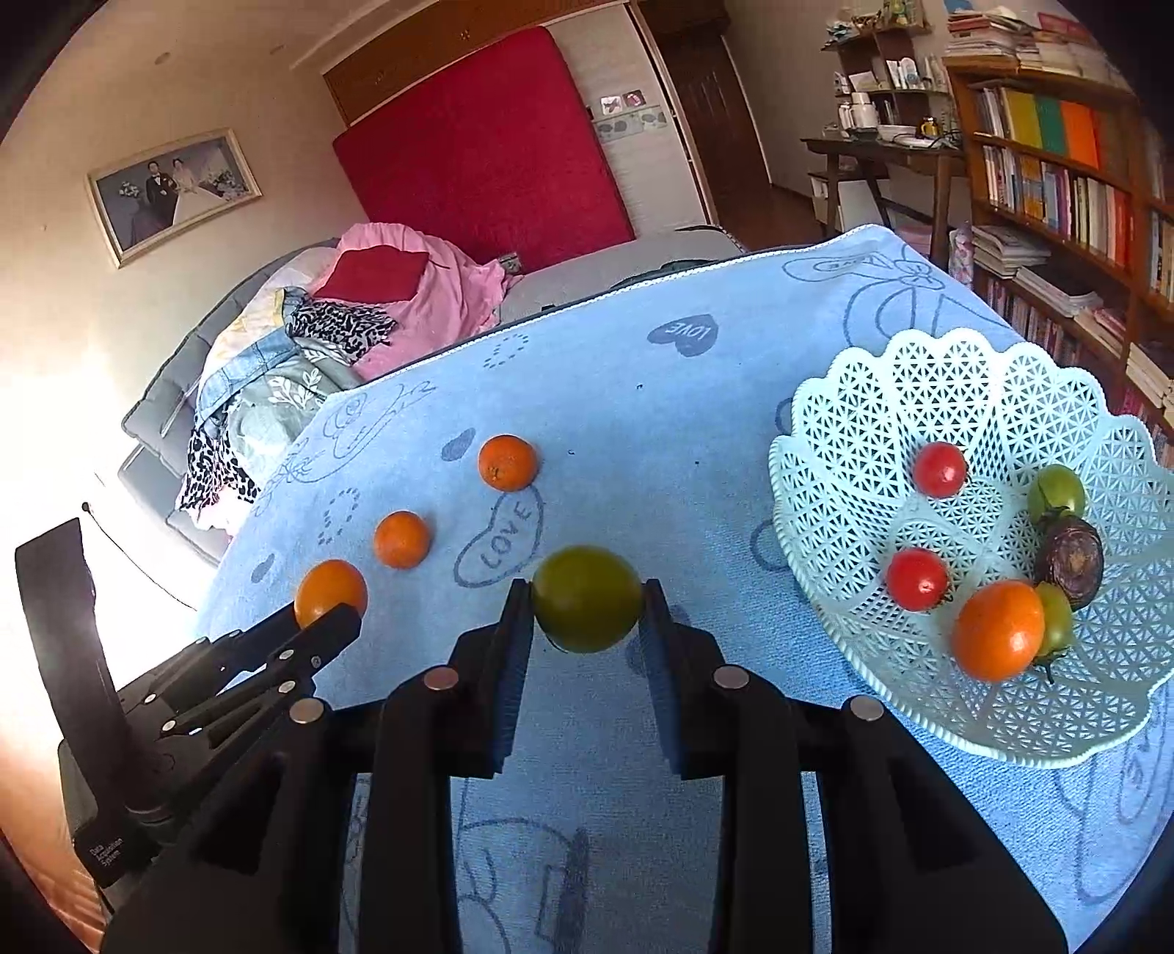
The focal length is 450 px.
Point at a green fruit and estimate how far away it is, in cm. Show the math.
Location: (588, 597)
Opposite edges: (533, 599), (642, 599)
Size in pixels = 642 - 533 = 109 px
Real size ≈ 2.7 cm
Distance from the camera = focal length * real size / size in pixels = 450 * 2.7 / 109 = 11.1 cm
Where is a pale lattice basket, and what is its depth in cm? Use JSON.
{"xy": [853, 412], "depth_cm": 19.2}
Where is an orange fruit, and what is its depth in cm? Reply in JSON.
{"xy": [401, 534], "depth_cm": 27.5}
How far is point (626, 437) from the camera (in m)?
0.304
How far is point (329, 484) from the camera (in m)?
0.411
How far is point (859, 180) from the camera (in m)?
1.816
